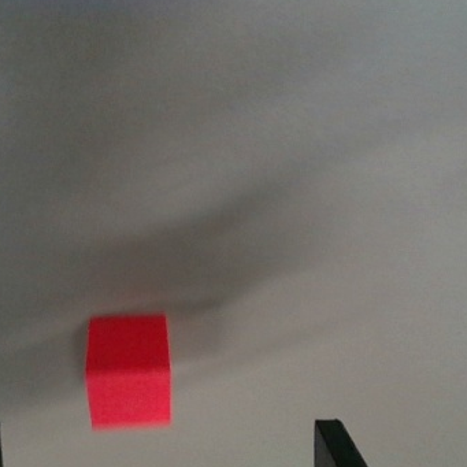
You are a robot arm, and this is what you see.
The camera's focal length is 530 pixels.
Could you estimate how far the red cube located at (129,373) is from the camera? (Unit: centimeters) 21.9
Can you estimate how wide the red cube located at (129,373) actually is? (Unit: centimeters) 3.5
